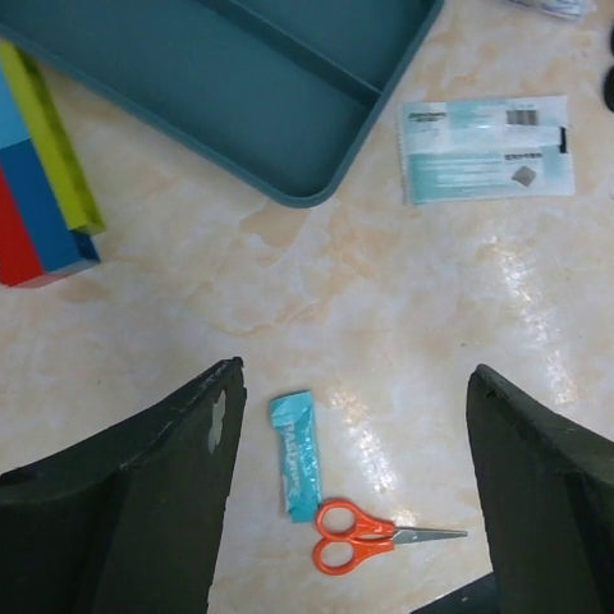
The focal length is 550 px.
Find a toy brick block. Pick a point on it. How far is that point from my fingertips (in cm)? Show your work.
Where the fingertips would meet: pixel (350, 379), depth ≈ 14.9 cm
Toy brick block: pixel (49, 137), depth ≈ 26.9 cm
Ahead = object depth - fingertip depth = 26.9 - 14.9 = 12.0 cm
Right of the fingertips ≈ -14.8 cm
Down from the fingertips ≈ -10.2 cm
Total distance = √(ahead² + right² + down²) = √(12.0² + (-14.8)² + (-10.2)²) = 21.6 cm
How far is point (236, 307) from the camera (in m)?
0.311
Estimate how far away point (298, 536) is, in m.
0.318
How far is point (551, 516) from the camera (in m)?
0.084
